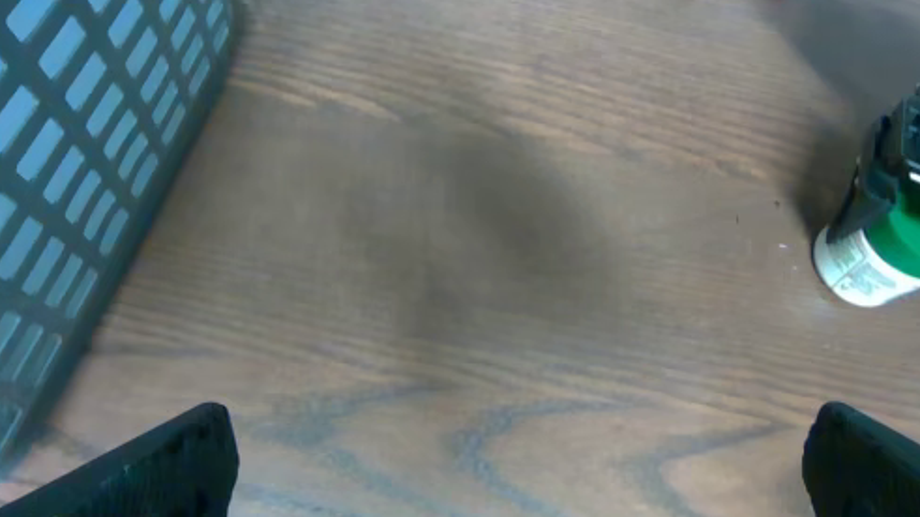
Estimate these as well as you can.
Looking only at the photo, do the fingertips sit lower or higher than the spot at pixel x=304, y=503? higher
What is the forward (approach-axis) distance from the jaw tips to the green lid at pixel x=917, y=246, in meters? 0.247
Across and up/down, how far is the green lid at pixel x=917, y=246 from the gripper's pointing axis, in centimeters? right: 23.9 / down: 9.9
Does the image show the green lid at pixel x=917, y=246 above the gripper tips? yes
